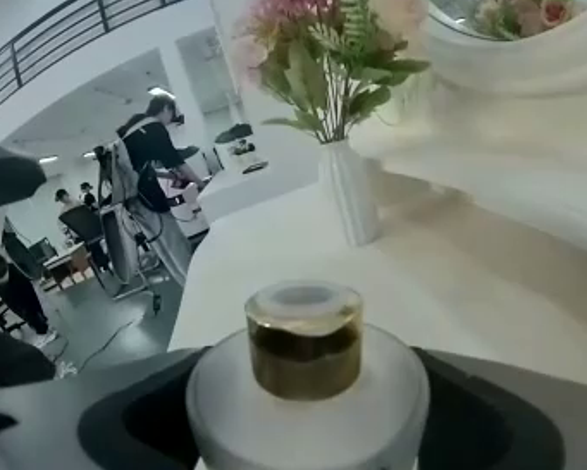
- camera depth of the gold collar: 64 millimetres
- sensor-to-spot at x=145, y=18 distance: 2347 millimetres
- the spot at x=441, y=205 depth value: 308 millimetres
